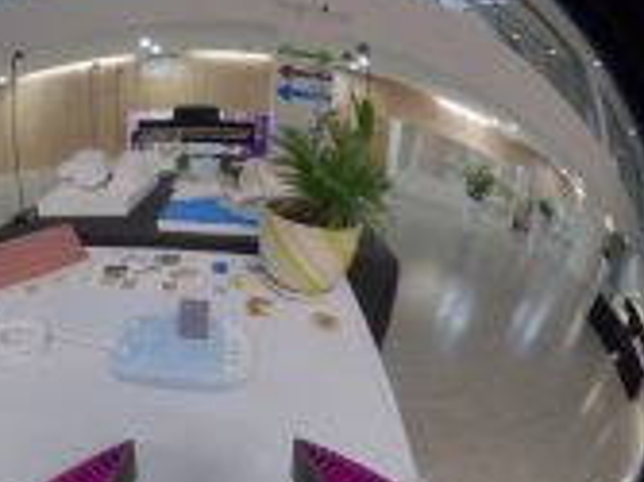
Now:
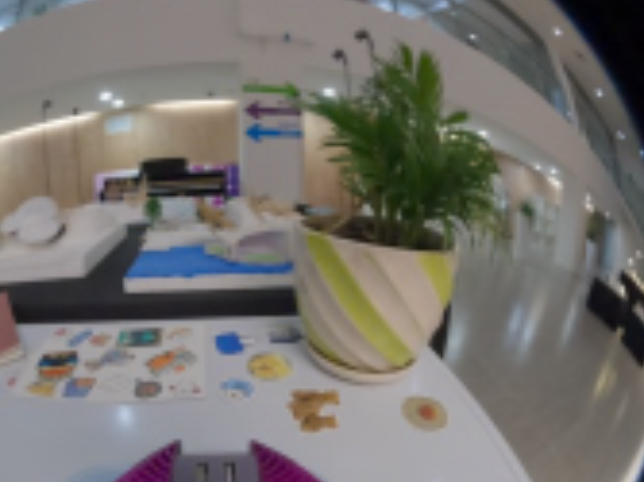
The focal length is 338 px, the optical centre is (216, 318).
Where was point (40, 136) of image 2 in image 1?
[75, 75]
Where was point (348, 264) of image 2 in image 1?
[280, 231]
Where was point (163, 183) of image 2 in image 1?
[195, 129]
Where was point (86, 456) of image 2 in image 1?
[135, 315]
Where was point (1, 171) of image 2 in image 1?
[36, 106]
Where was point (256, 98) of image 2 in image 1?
[290, 61]
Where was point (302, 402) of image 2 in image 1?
[253, 302]
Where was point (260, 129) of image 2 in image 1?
[290, 89]
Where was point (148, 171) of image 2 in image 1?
[181, 116]
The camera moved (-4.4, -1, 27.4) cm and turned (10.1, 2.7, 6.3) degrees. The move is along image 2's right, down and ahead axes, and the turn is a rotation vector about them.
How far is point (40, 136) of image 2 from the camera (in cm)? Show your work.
In image 1: (75, 75)
Lens distortion: too large to triangulate
Depth ≈ 442.0 cm
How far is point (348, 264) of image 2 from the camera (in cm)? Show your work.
In image 1: (280, 231)
Lens distortion: too large to triangulate
Depth ≈ 26.2 cm
